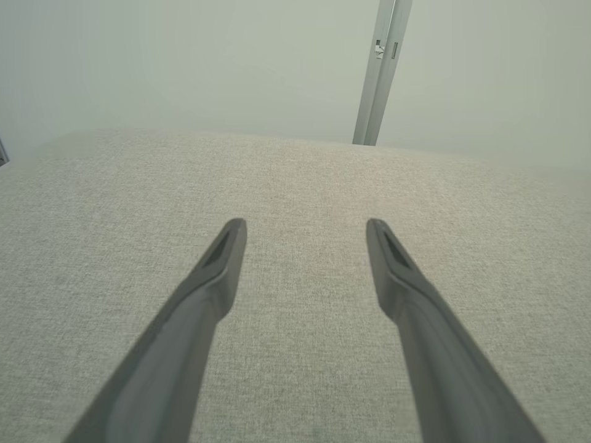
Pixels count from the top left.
Give the depth of the spot at [94, 98] relative to the camera. -> 27.0 inches
Given 12 inches, is the spot at [341, 261] nearer the camera than that? -> yes
How do the spot at [403, 202] and the spot at [458, 373] compare, which is closer to the camera? -> the spot at [458, 373]
quick q: the spot at [87, 242] farther from cam than the spot at [266, 413]? -> yes
